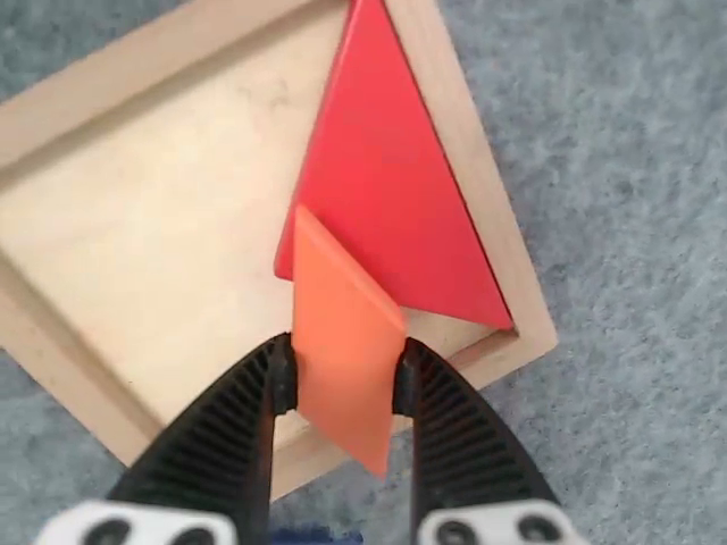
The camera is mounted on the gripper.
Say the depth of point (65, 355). 13.3 centimeters.
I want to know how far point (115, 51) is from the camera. 10.6 centimeters.
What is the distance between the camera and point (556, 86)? 13.8 centimeters.
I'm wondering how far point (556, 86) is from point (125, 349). 13.4 centimeters.
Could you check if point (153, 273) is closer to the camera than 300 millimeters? Yes.
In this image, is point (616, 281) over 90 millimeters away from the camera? Yes.
